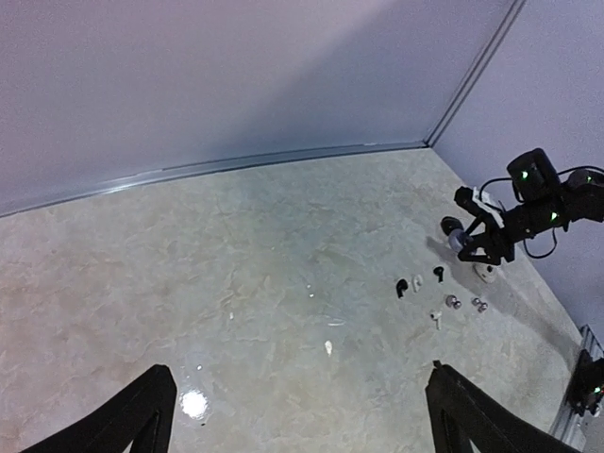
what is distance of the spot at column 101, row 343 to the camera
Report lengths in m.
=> 0.29 meters, roughly.
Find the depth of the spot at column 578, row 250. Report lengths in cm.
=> Close to 61 centimeters.
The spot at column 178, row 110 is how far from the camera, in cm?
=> It's 43 centimeters away.
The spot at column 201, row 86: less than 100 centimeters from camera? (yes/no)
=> yes
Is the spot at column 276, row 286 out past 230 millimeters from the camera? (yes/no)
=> yes
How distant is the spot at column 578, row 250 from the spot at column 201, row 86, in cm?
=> Looks like 92 centimeters.
